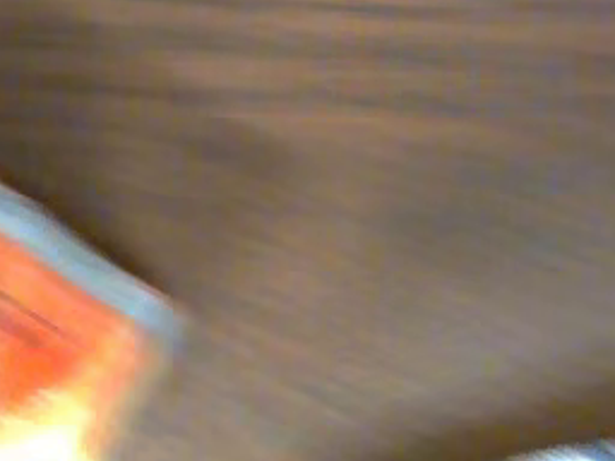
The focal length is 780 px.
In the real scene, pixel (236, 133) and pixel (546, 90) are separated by 5 cm, point to point.
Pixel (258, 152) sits 12 cm from the camera.
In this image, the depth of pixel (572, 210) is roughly 12 cm.
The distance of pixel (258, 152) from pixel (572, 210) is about 5 cm.
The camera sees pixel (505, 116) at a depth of 12 cm.
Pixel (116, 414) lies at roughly 13 cm from the camera.
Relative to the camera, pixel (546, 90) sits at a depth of 12 cm.
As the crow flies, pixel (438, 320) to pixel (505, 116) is 3 cm.
